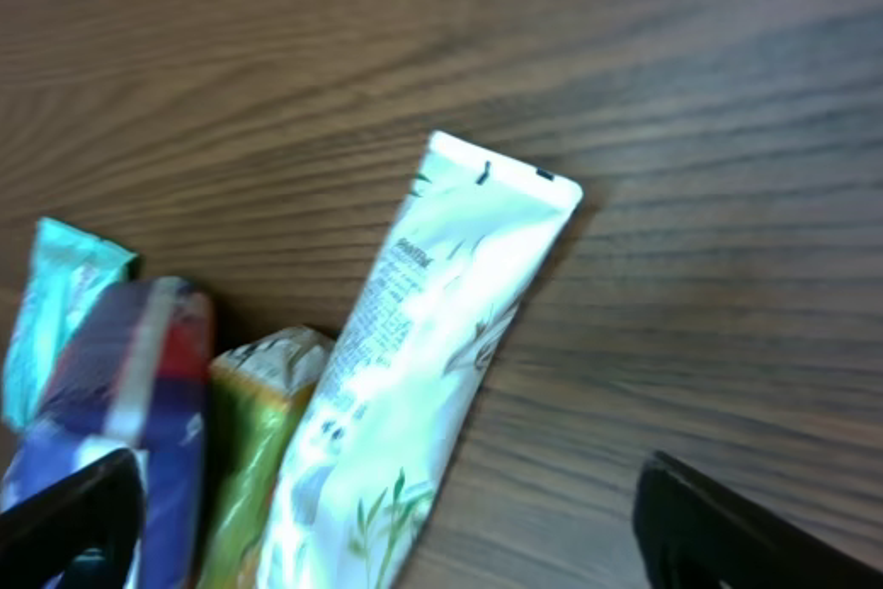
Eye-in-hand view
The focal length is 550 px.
Measured at the fingertips, my distance to the teal packet near (x=79, y=263) is 26.7cm.
